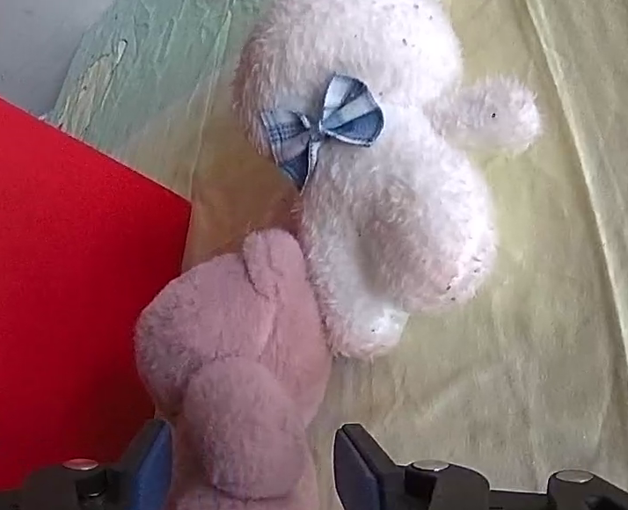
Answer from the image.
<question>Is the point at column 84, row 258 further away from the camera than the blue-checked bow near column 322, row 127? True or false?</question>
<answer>true</answer>
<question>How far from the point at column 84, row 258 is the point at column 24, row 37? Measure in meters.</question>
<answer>0.606</answer>
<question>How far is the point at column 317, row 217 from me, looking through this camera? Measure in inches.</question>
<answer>7.5</answer>
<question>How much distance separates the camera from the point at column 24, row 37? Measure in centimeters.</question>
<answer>75.2</answer>
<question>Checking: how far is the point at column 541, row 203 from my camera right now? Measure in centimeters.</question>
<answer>18.5</answer>
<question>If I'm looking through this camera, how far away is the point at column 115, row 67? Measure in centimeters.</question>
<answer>56.1</answer>
